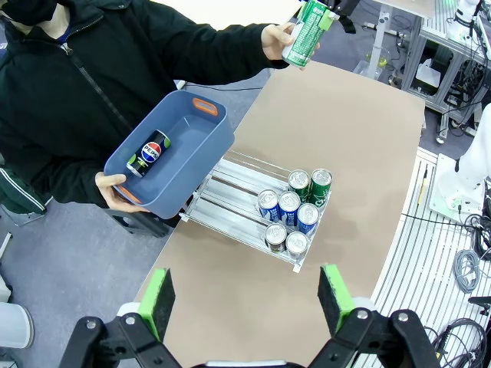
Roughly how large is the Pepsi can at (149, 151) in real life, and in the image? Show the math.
Physical span ≈ 11.8 cm
Edge pixels: (132, 172), (164, 134)
Span in pixels = √((164 − 132)² + (172 − 134)²) = 50 px
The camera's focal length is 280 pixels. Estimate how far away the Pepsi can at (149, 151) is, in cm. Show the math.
Depth = focal length × physical span / span in pixels = 280 × 11.8 / 50 = 66.1 cm
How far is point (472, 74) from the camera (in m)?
1.570
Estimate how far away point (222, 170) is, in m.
0.866
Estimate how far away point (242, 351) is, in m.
0.643
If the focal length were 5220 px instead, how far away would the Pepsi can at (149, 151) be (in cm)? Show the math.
Depth = focal length × physical span / span in pixels = 5220 × 11.8 / 50 = 1231.9 cm
